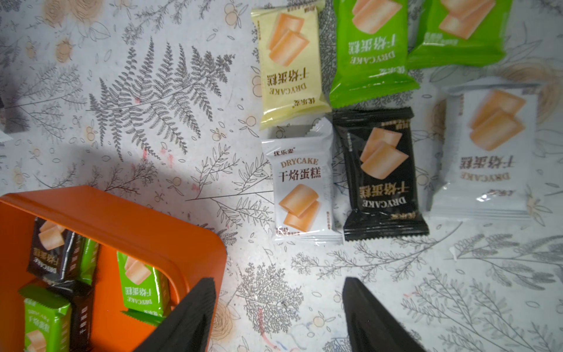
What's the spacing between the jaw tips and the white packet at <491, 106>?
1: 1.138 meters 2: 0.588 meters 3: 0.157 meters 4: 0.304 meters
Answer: 3
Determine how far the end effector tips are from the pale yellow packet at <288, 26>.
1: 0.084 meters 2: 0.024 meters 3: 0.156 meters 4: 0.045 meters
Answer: 3
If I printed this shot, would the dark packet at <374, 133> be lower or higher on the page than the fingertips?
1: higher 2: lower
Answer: 1
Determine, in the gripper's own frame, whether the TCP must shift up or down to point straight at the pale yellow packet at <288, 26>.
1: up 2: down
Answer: 1
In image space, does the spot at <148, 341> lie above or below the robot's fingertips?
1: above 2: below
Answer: 2
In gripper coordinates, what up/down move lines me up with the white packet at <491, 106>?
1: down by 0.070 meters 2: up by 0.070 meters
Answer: 2
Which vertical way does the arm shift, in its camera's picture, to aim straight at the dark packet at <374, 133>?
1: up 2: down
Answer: 1
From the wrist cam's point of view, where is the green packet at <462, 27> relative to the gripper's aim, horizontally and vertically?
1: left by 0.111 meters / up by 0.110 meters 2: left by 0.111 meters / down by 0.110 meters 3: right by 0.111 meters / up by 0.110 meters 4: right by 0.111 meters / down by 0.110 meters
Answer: 3
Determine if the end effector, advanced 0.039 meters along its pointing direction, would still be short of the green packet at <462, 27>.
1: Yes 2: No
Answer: 1
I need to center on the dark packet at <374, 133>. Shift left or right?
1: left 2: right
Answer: 2
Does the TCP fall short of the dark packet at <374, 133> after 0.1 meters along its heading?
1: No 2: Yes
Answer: 1
